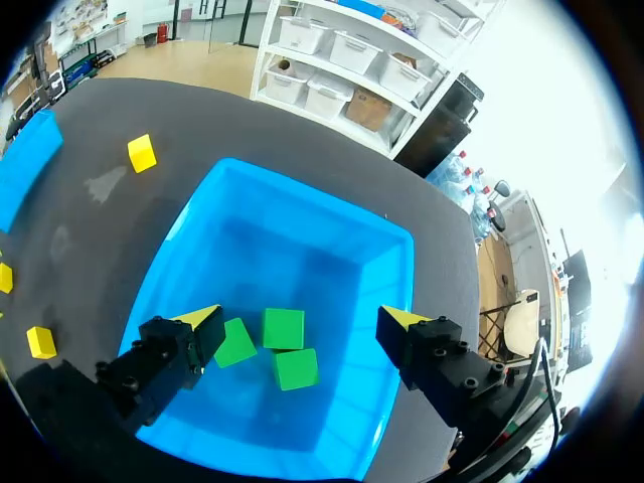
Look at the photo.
distance camera to pixel [186, 216] (inches)	5
estimated depth of pixel [252, 293] (inches)	7
distance between pixel [186, 216] and pixel [367, 83] (inches)	51
pixel [464, 287] camera distance (inches)	11
farther from camera (pixel [192, 322] vs pixel [367, 83])	pixel [367, 83]
pixel [252, 293] to pixel [192, 322] straight line (inches)	4
pixel [292, 65] distance from viewpoint (inches)	39
